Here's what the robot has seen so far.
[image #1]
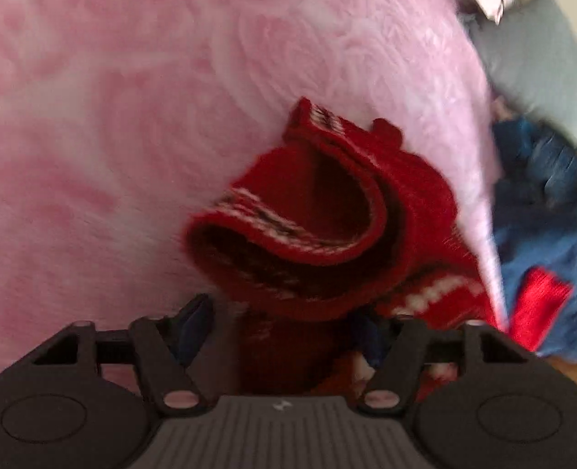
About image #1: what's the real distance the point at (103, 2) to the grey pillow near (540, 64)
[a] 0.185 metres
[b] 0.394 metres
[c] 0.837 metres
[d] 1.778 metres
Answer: c
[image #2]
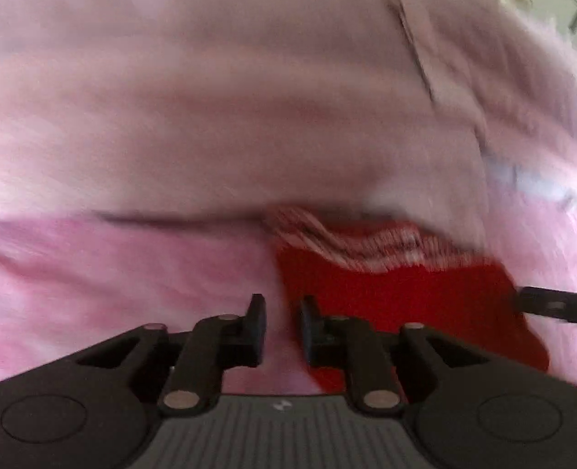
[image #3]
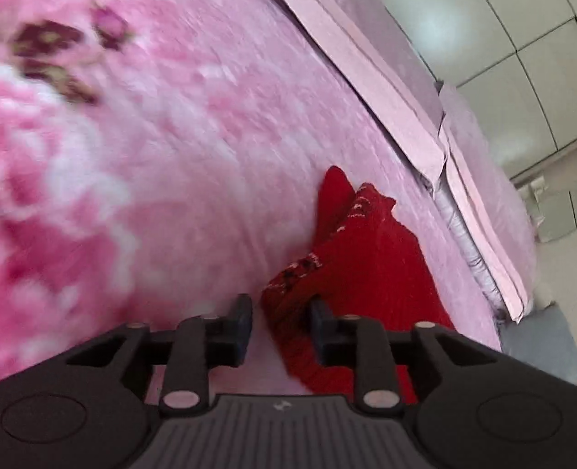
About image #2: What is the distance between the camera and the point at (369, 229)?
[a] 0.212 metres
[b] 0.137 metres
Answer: a
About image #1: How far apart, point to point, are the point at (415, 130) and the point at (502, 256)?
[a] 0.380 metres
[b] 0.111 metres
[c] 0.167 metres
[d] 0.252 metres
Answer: d
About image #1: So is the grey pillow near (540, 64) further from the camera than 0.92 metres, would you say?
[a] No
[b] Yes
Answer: a
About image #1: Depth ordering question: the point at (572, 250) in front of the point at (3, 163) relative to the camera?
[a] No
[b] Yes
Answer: a
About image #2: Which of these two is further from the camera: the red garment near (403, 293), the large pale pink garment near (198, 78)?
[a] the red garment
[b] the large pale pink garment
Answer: a
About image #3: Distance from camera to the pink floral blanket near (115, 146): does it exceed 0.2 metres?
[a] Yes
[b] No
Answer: b
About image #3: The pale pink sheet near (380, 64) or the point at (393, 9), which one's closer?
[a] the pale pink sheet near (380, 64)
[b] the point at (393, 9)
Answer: a
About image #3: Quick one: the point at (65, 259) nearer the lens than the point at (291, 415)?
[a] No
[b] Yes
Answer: a
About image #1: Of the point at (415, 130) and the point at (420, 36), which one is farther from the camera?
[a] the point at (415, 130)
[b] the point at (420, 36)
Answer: b
